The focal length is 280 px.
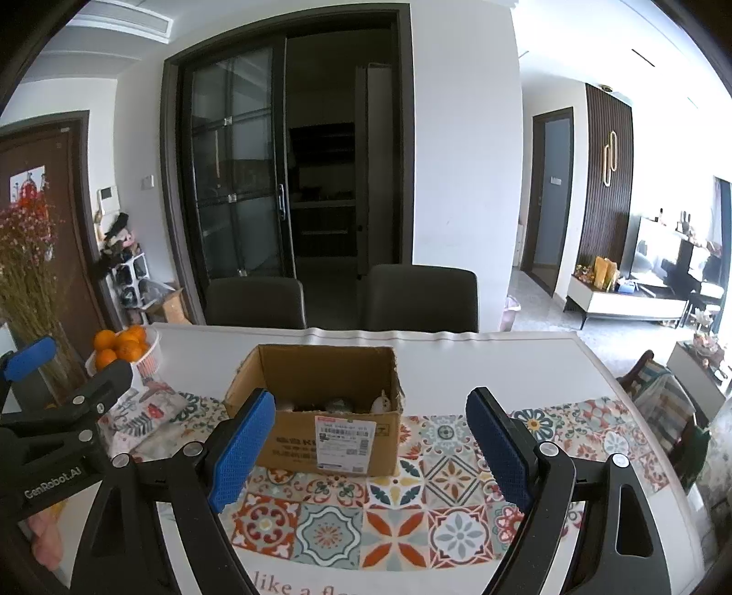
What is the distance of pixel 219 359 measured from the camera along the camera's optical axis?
657mm

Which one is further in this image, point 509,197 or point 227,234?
point 227,234

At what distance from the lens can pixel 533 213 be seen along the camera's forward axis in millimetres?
3078

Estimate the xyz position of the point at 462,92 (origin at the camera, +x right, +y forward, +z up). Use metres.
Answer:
(0.475, 1.058, 1.148)

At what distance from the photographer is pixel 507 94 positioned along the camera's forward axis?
102.5cm

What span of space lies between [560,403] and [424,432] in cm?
32.0

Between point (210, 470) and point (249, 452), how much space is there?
2.2cm

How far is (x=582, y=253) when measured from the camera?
2127mm

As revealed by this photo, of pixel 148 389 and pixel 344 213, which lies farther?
pixel 344 213

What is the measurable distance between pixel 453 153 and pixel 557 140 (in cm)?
257.0

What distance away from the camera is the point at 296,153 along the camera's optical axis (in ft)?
9.344

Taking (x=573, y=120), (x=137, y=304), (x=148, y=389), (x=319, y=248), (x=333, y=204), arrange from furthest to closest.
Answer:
(x=319, y=248), (x=333, y=204), (x=573, y=120), (x=137, y=304), (x=148, y=389)

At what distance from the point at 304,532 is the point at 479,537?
247 millimetres

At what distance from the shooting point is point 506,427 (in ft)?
0.277

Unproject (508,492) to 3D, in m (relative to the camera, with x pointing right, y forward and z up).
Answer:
(0.045, 0.071, -0.058)

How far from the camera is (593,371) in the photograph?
565 millimetres

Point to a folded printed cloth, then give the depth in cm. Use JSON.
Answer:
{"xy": [142, 412], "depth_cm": 40.2}

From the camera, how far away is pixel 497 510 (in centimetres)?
31.7
